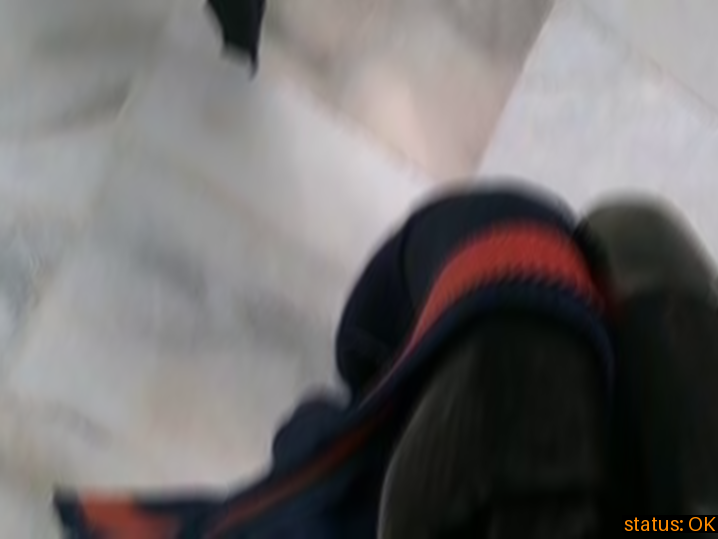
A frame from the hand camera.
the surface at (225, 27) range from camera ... 24 inches.
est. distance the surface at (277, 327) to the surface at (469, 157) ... 9 inches.
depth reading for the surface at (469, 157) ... 30 inches.
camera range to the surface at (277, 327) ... 28 inches.
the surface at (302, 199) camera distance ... 29 inches.
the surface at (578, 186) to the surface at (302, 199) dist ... 10 inches.
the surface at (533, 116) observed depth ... 30 inches.
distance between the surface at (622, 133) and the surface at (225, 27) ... 15 inches.
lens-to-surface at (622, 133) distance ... 30 inches.
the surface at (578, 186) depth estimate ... 29 inches.
